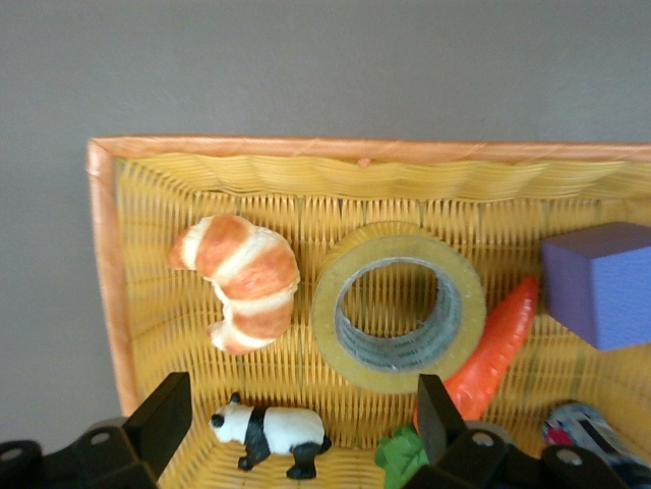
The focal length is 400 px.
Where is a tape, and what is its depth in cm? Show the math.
Position in the image: (388, 366)
Edges: (351, 381), (438, 241)
Span in the image = sqrt((438 - 351)**2 + (381 - 241)**2) = 165 px
True span ~ 11.0 cm
Distance = focal length * true span / span in the image = 400 * 11.0 / 165 = 26.7 cm
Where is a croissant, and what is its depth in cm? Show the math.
Position in the image: (247, 262)
Edges: (208, 217), (275, 338)
Span in the image = sqrt((275 - 208)**2 + (338 - 217)**2) = 138 px
True span ~ 9.3 cm
Distance = focal length * true span / span in the image = 400 * 9.3 / 138 = 27.0 cm
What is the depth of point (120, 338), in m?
0.255
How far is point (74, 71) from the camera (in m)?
0.277
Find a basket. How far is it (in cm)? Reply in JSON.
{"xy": [489, 198], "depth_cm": 27.8}
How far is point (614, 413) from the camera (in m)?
0.307
